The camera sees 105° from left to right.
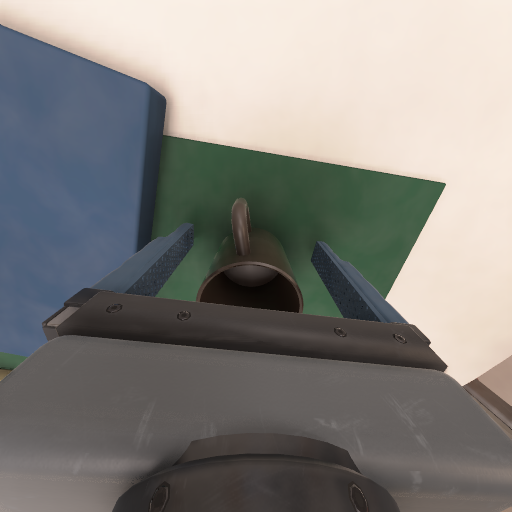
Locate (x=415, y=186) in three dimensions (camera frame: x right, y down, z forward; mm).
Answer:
(166, -72, 202)

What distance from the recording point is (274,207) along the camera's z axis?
0.210 metres

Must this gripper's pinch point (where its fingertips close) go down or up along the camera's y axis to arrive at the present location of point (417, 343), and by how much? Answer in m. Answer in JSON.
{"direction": "down", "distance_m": 0.047}

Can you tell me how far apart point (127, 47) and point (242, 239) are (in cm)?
18.6

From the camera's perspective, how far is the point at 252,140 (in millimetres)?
188

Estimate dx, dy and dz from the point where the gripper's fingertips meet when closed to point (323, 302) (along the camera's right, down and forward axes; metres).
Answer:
(0.093, 0.077, 0.057)

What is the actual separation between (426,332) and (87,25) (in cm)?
51.4

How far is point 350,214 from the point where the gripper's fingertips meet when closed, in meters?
0.110

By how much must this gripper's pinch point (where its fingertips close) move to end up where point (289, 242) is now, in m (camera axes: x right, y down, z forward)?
(0.040, -0.002, 0.020)

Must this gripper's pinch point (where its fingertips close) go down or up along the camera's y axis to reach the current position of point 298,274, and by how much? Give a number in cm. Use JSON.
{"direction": "down", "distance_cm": 3.7}

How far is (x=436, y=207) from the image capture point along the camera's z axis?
0.217m

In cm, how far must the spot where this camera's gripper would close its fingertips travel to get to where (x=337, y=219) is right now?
9.6

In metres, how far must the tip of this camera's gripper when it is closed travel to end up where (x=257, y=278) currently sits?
0.053

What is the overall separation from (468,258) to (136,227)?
0.385m

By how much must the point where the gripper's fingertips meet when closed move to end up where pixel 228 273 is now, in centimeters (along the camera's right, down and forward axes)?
(-3.2, 3.5, 3.0)

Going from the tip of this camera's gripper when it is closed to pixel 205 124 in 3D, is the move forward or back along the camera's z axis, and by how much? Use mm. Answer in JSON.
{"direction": "back", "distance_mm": 26}

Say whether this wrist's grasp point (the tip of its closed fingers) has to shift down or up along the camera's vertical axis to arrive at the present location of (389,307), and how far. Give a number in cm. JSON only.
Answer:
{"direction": "down", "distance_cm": 4.4}

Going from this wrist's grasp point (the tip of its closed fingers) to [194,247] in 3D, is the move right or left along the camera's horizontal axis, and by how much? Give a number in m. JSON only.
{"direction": "left", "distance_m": 0.071}

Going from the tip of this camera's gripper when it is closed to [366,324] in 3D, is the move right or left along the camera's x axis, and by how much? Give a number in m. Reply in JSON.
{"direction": "right", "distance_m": 0.047}

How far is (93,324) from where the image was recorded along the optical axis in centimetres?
6.1
